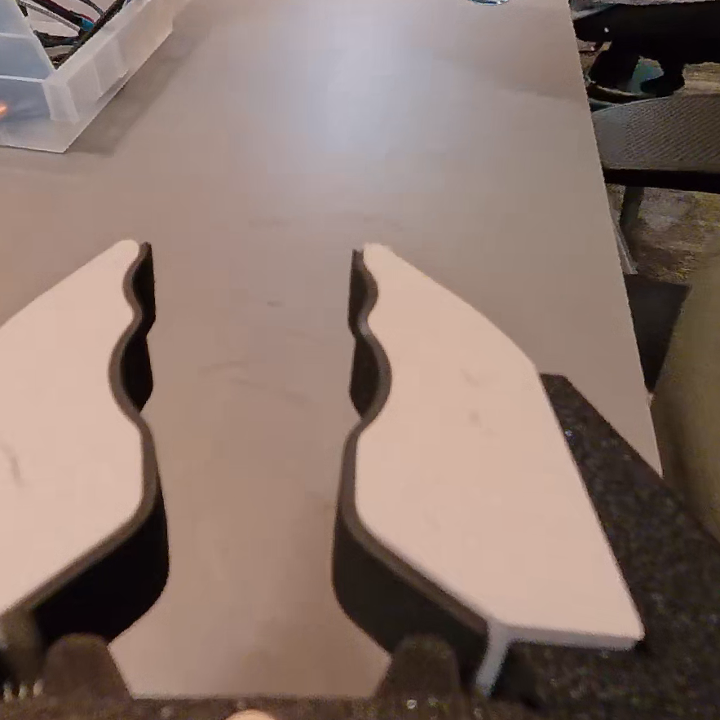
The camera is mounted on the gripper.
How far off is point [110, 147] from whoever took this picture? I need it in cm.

About 38.1 centimeters.

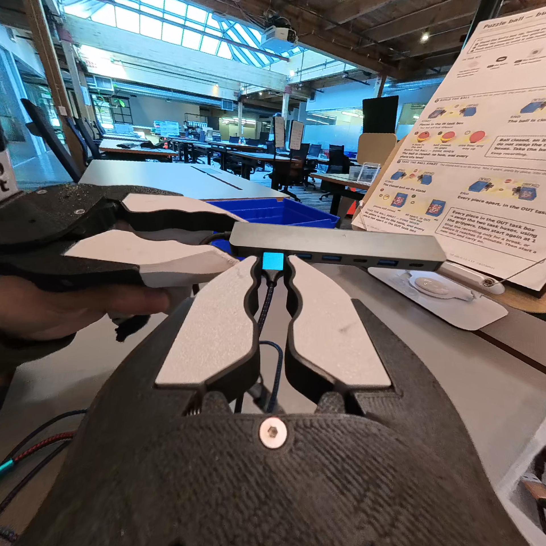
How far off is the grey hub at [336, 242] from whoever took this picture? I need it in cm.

About 15.0 centimeters.

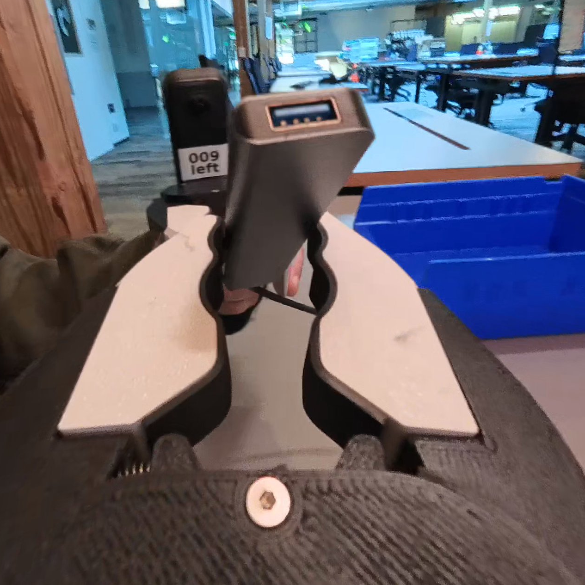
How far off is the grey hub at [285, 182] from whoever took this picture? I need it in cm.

About 8.8 centimeters.

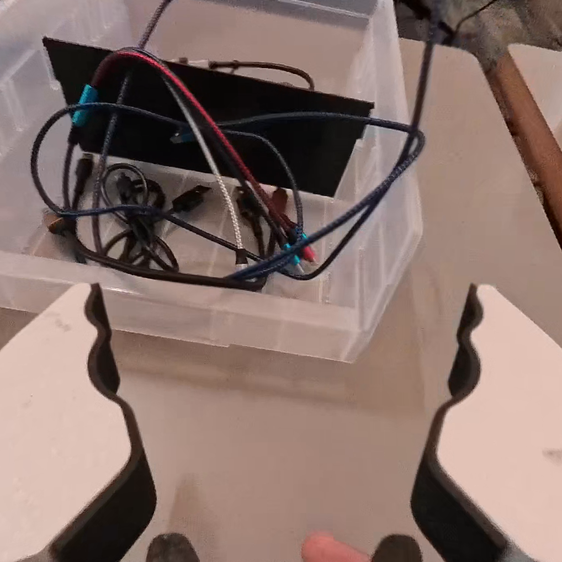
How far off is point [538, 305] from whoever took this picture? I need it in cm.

About 29.5 centimeters.

